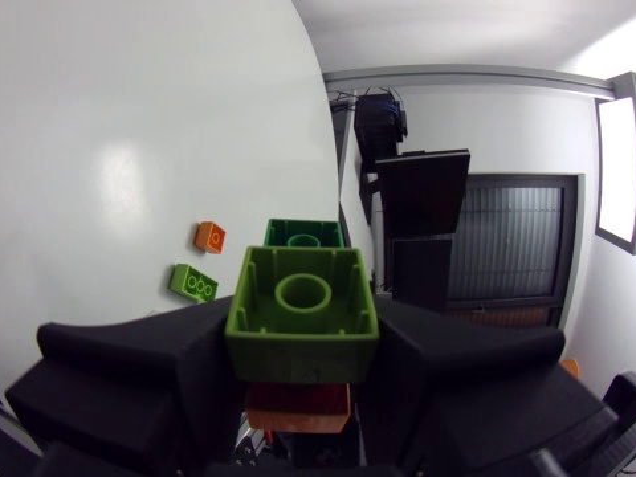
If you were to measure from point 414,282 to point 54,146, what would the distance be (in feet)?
6.33

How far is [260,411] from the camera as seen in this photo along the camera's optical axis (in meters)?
0.09

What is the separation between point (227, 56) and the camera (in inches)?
15.40

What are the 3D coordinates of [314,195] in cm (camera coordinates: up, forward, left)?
(11.4, 79.2, 0.8)

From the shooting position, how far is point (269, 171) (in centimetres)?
54.4

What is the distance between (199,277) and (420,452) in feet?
1.07

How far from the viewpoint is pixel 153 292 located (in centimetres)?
28.2

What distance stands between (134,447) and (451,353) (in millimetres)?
50

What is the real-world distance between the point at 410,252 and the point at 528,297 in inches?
61.81

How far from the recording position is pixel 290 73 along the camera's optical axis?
63.2cm

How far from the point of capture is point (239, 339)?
0.07 metres

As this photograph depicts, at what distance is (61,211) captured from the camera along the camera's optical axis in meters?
0.18

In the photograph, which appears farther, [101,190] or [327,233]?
[101,190]

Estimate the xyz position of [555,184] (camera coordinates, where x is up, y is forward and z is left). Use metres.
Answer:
(0.411, 1.993, -2.094)

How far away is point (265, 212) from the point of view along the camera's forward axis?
531 mm

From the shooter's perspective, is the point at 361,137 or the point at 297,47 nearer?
the point at 297,47

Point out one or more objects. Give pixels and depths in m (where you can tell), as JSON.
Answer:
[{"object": "green brick", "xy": [300, 312]}, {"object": "loose orange brick", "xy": [207, 235], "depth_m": 0.343}, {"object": "lime brick", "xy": [195, 282], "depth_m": 0.320}]
